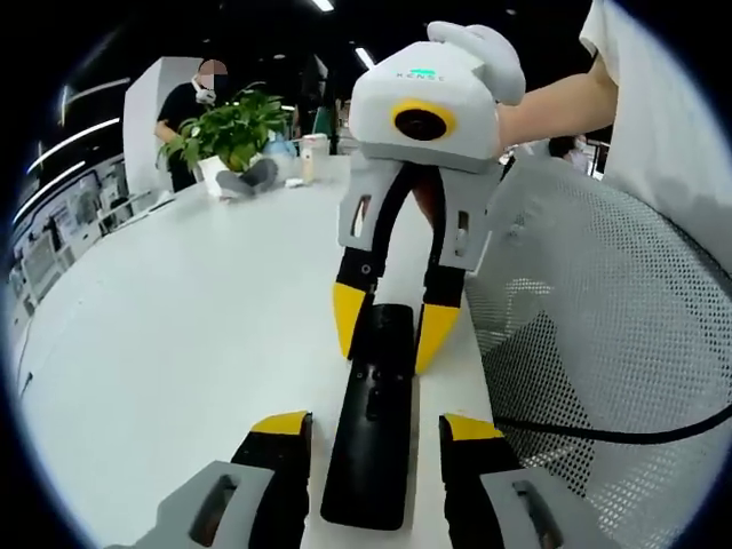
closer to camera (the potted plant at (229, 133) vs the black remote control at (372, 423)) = the black remote control
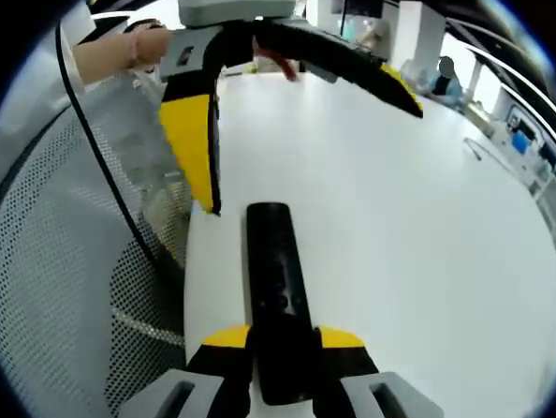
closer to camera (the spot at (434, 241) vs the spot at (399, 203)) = the spot at (434, 241)
